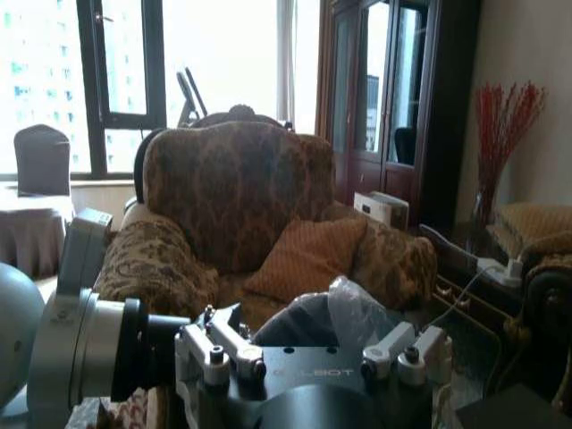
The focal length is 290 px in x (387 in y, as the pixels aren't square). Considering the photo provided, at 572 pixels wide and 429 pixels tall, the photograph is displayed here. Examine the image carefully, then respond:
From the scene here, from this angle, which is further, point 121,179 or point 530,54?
point 121,179

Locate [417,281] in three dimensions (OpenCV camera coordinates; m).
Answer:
(0.472, 0.175, 1.079)

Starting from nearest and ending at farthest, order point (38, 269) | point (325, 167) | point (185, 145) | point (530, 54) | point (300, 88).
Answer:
point (185, 145)
point (325, 167)
point (530, 54)
point (38, 269)
point (300, 88)

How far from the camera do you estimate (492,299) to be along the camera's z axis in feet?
4.315

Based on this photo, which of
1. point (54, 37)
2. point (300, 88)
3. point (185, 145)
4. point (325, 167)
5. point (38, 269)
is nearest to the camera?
point (185, 145)

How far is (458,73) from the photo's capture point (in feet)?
7.116

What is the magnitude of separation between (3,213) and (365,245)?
2.664m

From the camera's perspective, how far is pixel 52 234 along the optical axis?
236.0 cm

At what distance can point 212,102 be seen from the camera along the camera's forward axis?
328.1 cm

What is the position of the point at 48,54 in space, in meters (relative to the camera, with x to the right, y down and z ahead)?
(-2.289, -1.160, 2.733)

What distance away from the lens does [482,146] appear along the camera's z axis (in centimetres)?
195.1

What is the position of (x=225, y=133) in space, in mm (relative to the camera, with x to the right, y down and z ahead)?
(-305, -298, 1368)

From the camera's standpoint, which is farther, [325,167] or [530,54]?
[530,54]

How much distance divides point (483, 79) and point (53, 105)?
3.805 metres

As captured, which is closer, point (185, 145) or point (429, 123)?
point (185, 145)

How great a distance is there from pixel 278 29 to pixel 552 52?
2526mm

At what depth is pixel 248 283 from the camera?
125.6 centimetres

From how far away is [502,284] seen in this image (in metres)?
1.281

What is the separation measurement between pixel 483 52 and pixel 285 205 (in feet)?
6.002

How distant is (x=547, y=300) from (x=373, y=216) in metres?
1.158

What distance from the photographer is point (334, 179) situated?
1679 millimetres

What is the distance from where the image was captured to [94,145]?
2.982m

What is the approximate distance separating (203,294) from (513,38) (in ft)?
7.692
